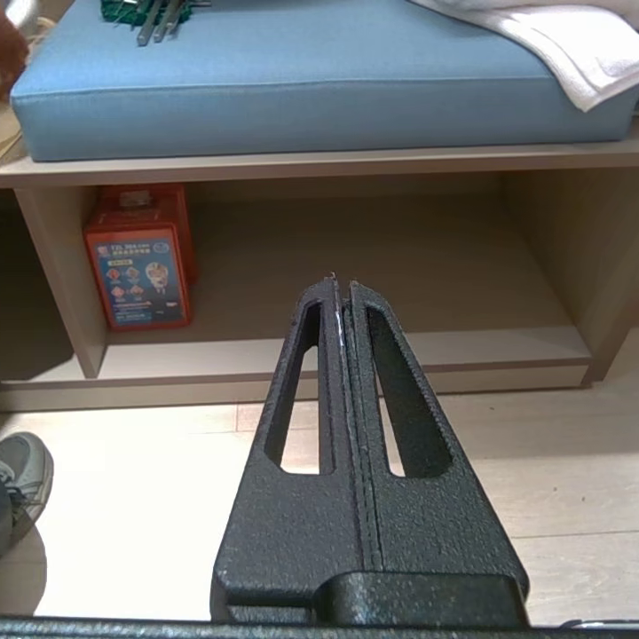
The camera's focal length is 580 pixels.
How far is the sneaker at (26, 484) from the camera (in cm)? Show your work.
Real size ≈ 12.5 cm
Edges: (5, 438), (40, 513)
Size in pixels = √((40 − 5)² + (513 − 438)²) = 83 px
Depth = focal length × real size ÷ size in pixels = 580 × 12.5 ÷ 83 = 87.3 cm
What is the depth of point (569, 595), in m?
0.74
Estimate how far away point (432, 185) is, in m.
1.24
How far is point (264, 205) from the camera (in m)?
1.24
